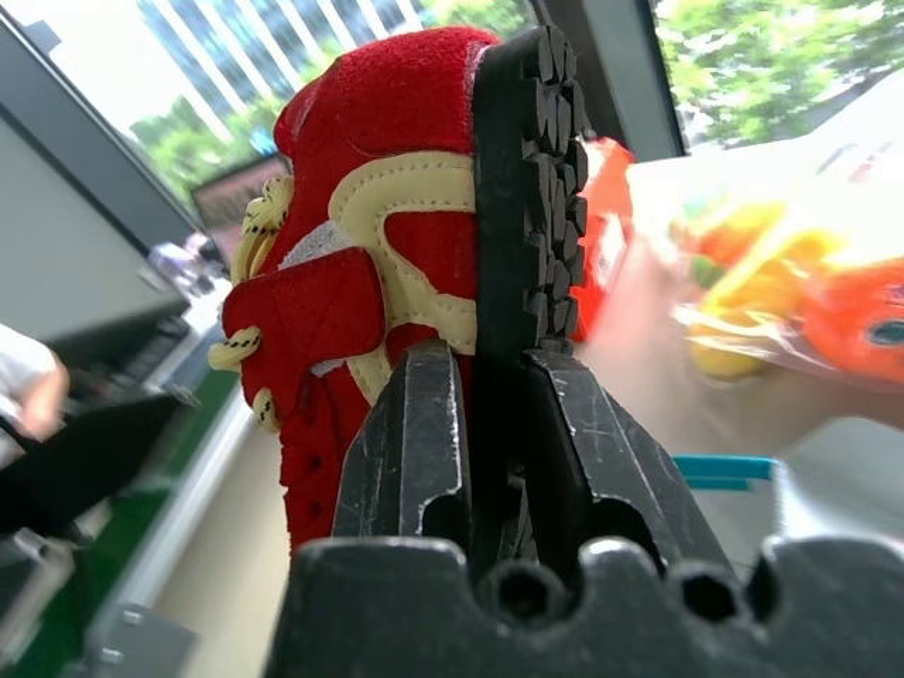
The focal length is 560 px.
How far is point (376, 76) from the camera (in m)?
0.104
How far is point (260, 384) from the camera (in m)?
0.137
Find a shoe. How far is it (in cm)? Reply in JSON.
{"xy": [428, 218], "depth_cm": 10.3}
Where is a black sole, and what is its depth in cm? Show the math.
Location: (528, 99)
Edge pixels: (527, 34), (533, 348)
Apparent size = sqrt((533 - 527)^2 + (348 - 34)^2) = 314 px
True size: about 5.4 cm
Distance from the camera = focal length * true size / apparent size = 560 * 5.4 / 314 = 9.6 cm
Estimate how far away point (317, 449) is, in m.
0.129
